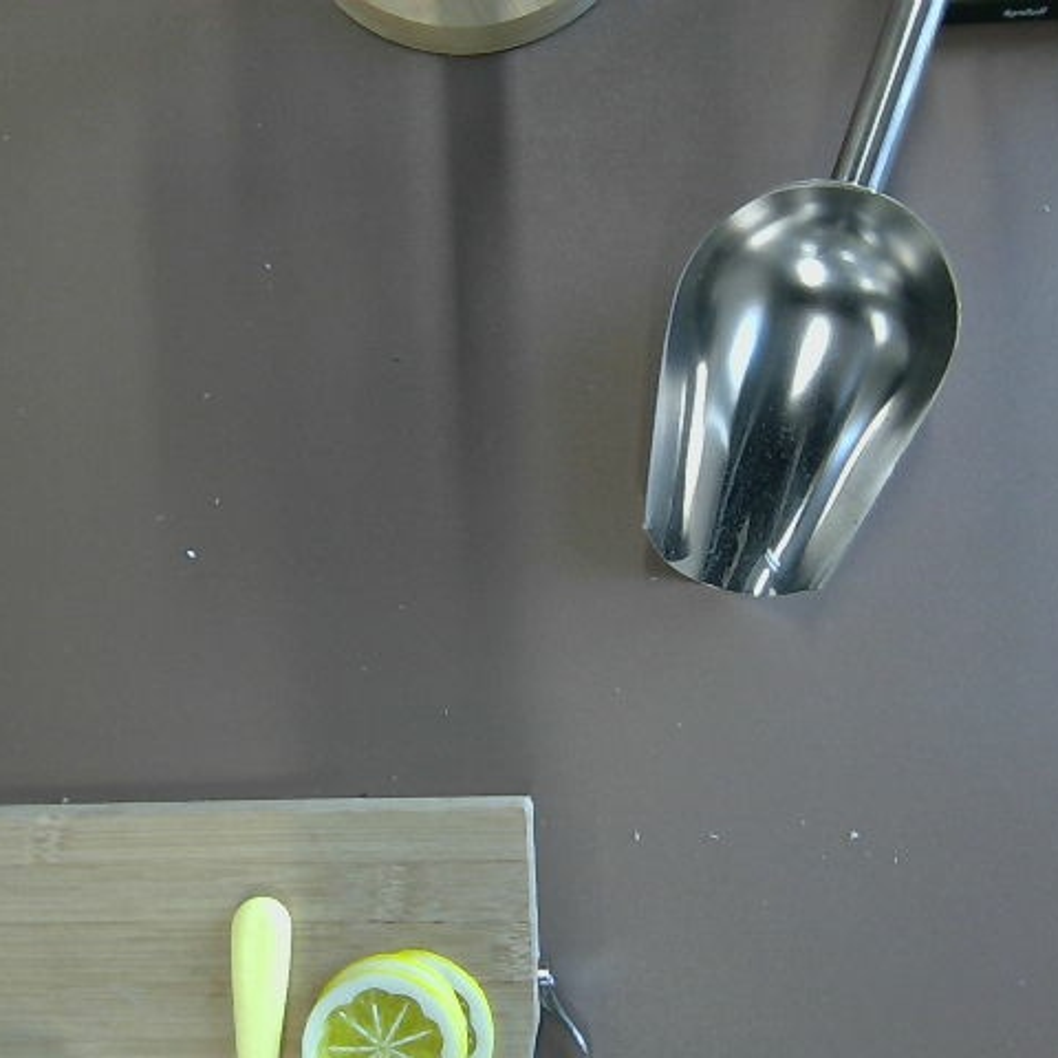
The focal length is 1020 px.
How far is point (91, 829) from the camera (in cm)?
39.2
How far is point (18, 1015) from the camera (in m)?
0.39
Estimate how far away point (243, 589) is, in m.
0.40
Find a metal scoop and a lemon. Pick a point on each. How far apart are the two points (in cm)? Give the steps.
Metal scoop: at (814, 318), depth ≈ 36.1 cm
Lemon: at (386, 1008), depth ≈ 36.5 cm
Difference in the image plane ≈ 29.0 cm
Depth difference = 36.5 − 36.1 = 0.4 cm
Straight-line distance = √(difference in the image plane² + depth difference²) = √(29.0² + 0.4²) = 29.0 cm
